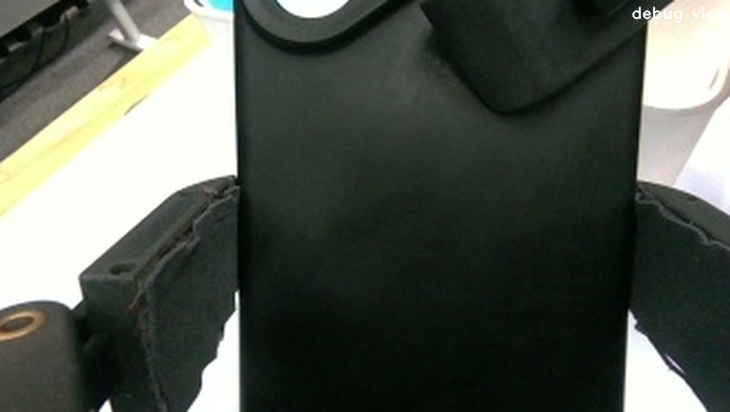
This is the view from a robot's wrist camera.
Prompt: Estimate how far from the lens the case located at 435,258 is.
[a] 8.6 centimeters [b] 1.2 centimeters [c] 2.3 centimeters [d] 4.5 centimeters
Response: a

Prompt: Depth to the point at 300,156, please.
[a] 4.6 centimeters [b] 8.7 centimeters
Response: b

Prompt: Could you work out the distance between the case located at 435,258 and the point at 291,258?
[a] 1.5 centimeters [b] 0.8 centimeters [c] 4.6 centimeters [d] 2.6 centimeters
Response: d

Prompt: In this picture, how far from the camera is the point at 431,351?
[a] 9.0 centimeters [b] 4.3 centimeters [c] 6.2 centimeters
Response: a

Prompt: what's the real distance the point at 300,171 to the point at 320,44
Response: 2.3 centimeters

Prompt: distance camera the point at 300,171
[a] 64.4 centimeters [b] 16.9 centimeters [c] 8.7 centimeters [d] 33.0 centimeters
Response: c

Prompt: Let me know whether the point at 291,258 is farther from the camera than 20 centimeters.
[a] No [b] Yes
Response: a

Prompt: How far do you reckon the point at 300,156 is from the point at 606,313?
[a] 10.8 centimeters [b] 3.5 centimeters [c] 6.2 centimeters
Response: c

